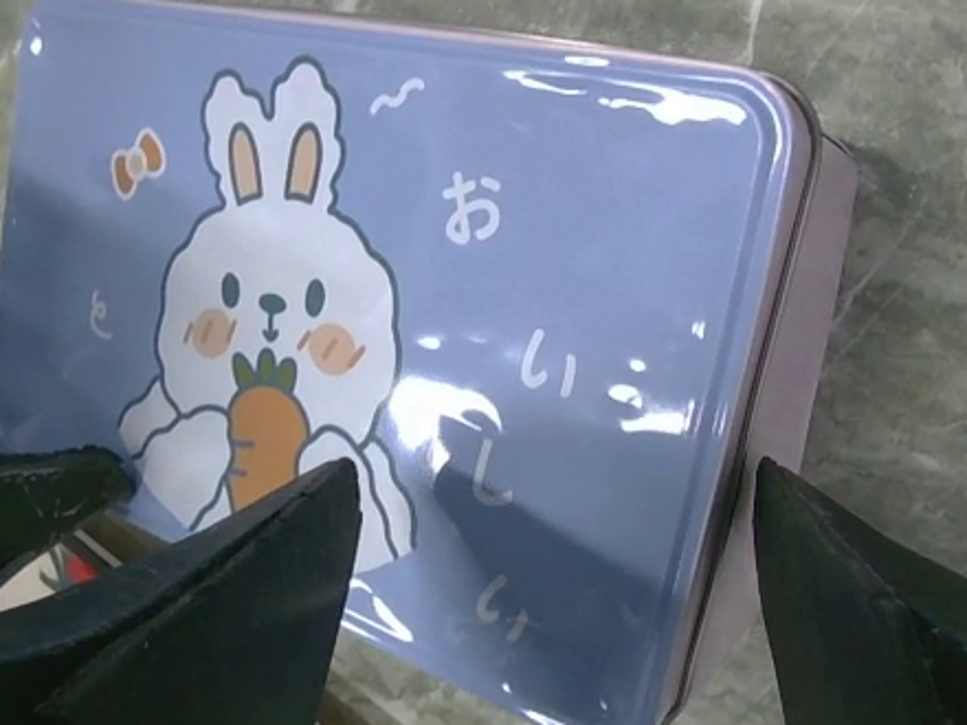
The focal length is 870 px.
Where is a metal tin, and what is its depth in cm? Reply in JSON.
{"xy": [513, 273], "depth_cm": 14.5}
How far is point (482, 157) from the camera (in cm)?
14.7
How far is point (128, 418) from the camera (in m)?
0.19
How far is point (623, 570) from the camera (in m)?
0.14
